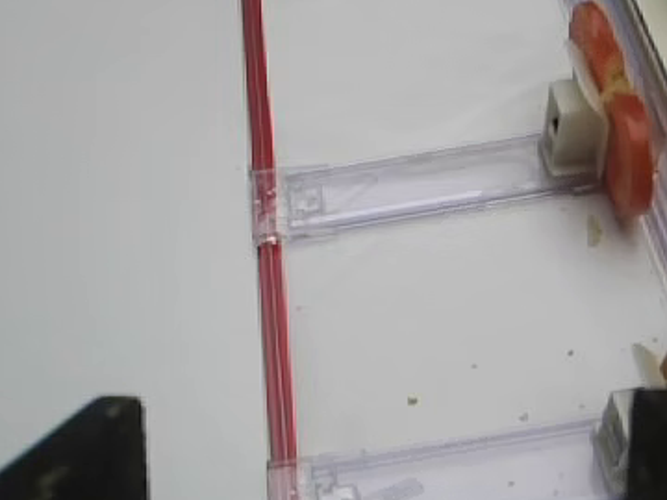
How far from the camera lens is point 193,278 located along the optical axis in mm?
384

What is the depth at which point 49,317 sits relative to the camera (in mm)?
381

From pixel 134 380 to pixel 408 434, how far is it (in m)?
0.110

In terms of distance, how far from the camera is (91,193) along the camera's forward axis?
0.415 m

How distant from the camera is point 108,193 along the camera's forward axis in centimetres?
41.4

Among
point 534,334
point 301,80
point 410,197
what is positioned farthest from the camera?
point 301,80

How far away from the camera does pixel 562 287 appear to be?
0.363 m

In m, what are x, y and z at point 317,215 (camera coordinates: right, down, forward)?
(-0.007, -0.015, 0.396)

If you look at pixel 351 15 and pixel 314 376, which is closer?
pixel 314 376

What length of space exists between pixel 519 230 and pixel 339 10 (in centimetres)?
16.2

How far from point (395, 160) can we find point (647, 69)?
12.1cm

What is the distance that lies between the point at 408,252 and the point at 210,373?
0.096 meters

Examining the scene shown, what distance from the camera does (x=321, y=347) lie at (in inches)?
14.24

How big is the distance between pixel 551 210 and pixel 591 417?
0.310 feet

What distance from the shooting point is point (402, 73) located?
0.440 metres

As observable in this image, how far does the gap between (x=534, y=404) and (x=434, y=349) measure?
4.4cm

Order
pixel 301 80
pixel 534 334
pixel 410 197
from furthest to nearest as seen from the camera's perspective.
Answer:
pixel 301 80
pixel 410 197
pixel 534 334

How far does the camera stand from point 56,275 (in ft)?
1.287

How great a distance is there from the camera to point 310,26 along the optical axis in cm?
46.2

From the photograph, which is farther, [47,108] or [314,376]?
[47,108]

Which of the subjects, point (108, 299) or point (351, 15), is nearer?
point (108, 299)

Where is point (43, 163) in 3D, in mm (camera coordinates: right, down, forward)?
(-134, -40, 429)

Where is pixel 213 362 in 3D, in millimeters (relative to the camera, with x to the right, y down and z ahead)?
(-47, 44, 362)
